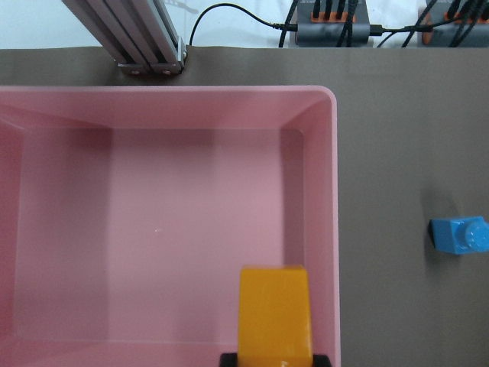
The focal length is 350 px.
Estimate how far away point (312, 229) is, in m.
0.310
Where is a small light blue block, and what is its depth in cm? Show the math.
Position in the image: (464, 235)
Edges: (459, 217), (461, 254)
Span in pixels = √((461 − 459)² + (254 − 217)²) = 37 px
Physical span ≈ 3.2 cm
Distance from the camera = focal length × physical span ÷ span in pixels = 350 × 3.2 ÷ 37 = 30.3 cm
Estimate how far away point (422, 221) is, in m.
0.328
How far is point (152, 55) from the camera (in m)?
0.298
